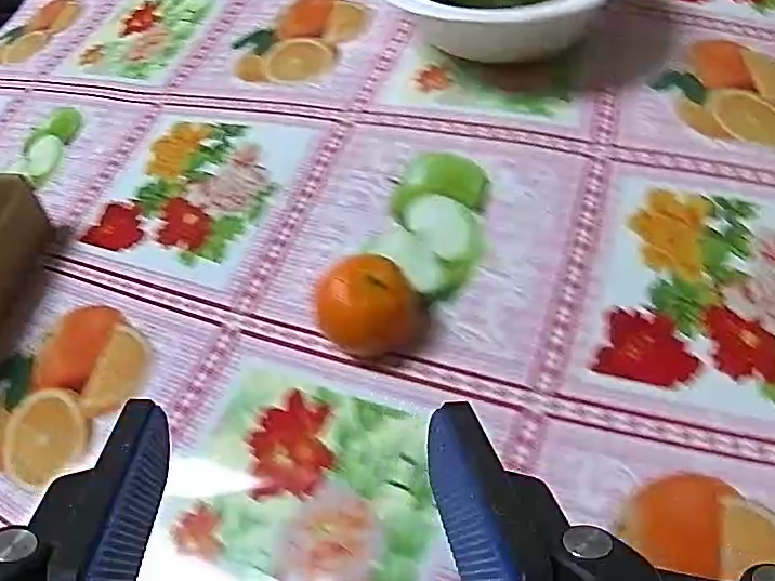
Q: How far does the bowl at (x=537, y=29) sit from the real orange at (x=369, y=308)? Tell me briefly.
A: Close to 15.7 cm.
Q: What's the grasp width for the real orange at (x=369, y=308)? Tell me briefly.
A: The real orange at (x=369, y=308): about 3.5 cm.
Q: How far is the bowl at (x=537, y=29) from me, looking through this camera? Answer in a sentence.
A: I'd say 27.8 cm.
